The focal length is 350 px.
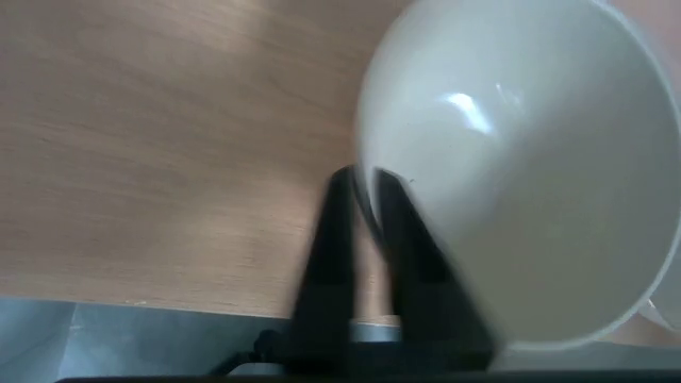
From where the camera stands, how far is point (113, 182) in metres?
0.116

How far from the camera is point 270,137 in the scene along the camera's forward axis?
13.9 centimetres

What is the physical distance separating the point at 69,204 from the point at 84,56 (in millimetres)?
51

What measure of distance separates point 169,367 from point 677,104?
3.176 ft

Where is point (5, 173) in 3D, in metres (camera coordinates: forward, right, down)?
(0.105, -0.103, -0.006)

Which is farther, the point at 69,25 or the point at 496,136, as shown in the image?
the point at 496,136

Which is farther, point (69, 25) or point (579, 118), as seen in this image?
point (579, 118)

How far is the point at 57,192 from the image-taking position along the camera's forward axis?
0.110m

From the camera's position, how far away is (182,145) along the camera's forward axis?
12.6 cm

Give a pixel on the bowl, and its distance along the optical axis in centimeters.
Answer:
[533, 182], 17.0 centimeters

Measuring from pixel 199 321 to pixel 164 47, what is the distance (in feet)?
2.774

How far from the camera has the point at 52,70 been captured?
0.114m

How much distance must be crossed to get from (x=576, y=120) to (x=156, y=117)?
0.578 feet

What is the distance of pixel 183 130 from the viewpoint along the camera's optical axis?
12.7 centimetres

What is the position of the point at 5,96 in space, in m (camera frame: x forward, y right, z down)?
(0.108, -0.106, -0.031)

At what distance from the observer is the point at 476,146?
16.9cm

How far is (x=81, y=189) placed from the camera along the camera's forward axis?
112mm

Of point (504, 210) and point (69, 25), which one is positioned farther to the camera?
point (504, 210)
